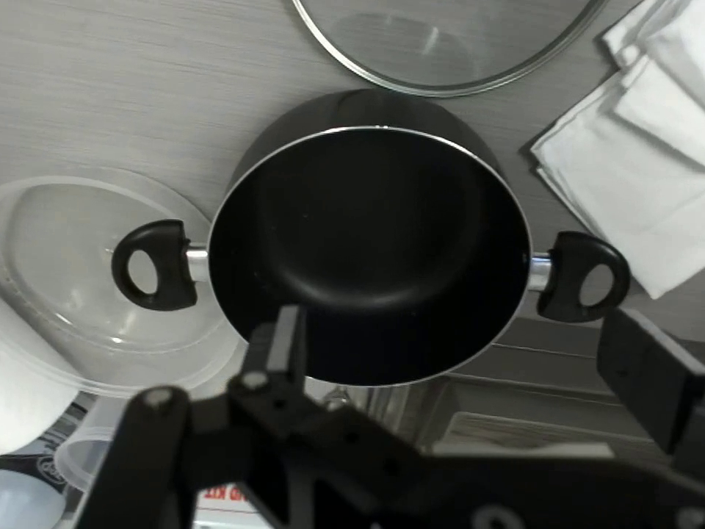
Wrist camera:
point [526, 245]/the pot at pixel [371, 234] farther from lens:
pot at pixel [371, 234]
point [301, 448]/point [523, 137] farther from lens:
point [523, 137]
point [88, 478]/the lid at pixel [429, 48] farther from lens:
point [88, 478]
point [290, 79]/point [283, 455] farther from lens:
point [290, 79]
point [606, 186] depth from viewpoint (centimetres):
46.6
straight-line distance the lid at pixel [429, 48] to point [88, 478] (centimetres):
56.1
